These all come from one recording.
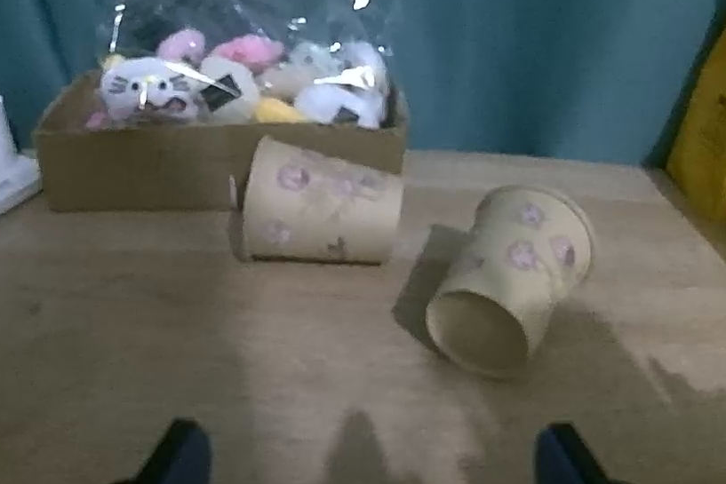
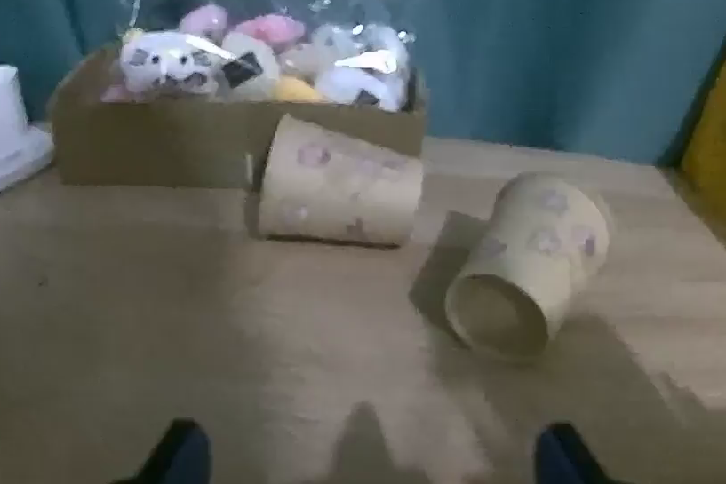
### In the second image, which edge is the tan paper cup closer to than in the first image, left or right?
right

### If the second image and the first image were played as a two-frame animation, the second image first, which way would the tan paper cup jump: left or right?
left

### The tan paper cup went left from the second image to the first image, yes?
yes

